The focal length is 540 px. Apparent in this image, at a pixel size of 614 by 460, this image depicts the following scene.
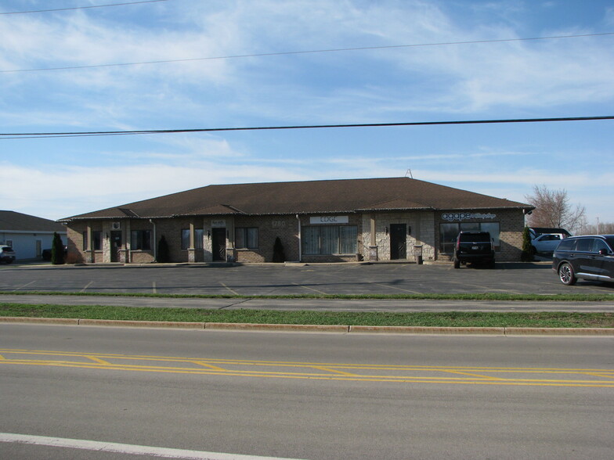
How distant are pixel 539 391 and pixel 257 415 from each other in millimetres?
3698

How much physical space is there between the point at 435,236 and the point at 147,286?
18416mm

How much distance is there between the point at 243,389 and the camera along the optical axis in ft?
24.3

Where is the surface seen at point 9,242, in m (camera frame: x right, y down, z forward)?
(-28.81, 1.25, 52.66)

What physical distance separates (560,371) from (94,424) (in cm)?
652

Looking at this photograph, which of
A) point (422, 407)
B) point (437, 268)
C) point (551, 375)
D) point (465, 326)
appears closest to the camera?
point (422, 407)

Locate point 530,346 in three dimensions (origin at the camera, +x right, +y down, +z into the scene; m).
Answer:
(4.19, 2.18, 10.19)

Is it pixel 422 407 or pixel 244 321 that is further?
pixel 244 321

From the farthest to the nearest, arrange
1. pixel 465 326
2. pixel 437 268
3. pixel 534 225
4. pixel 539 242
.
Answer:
pixel 534 225 → pixel 539 242 → pixel 437 268 → pixel 465 326

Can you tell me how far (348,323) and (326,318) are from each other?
76cm

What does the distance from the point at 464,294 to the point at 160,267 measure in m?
22.3

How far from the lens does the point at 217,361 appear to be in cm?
915

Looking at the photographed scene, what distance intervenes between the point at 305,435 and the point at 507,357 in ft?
16.4

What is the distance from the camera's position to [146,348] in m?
10.5

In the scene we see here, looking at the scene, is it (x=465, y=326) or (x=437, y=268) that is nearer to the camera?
(x=465, y=326)

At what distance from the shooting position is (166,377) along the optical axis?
8.12m

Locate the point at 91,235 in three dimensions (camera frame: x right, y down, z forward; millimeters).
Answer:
(-15665, 370, 39438)

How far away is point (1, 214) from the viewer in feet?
186

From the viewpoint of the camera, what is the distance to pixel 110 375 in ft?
27.1

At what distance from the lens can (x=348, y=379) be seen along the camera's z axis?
25.8 ft

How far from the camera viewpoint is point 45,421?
6078 millimetres

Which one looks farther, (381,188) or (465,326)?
(381,188)

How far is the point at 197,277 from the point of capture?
27375 millimetres
